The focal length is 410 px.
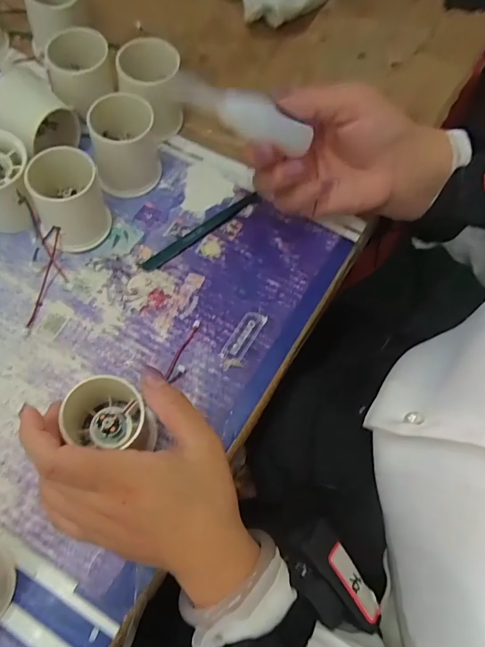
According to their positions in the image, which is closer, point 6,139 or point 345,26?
point 6,139

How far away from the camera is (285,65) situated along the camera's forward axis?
0.48m

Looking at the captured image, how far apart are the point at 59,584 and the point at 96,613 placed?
30 mm

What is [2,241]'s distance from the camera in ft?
1.09

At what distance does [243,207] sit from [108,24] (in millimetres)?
258

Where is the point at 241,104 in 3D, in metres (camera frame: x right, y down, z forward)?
(-0.005, -0.128, 0.289)

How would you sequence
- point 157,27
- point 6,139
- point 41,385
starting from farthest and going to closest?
1. point 157,27
2. point 6,139
3. point 41,385

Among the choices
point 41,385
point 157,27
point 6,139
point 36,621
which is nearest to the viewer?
point 36,621

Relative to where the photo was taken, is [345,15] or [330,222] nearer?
[330,222]

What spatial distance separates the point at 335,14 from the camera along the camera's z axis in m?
0.51

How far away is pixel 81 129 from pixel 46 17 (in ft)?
0.29

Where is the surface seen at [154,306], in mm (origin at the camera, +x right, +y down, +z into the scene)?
(-71, -9, 322)

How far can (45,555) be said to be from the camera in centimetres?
22.6

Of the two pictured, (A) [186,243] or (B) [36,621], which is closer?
(B) [36,621]

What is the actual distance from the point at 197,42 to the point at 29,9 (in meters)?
0.16

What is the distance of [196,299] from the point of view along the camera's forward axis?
33.0cm

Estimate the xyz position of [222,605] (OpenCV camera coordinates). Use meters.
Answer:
(-0.011, 0.156, 0.200)

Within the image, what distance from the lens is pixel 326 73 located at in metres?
0.49

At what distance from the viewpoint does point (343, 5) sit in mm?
517

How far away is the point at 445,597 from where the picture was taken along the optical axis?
0.19m

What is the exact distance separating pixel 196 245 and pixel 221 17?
0.28 metres

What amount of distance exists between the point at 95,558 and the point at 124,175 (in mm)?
295

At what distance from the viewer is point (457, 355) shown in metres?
0.27
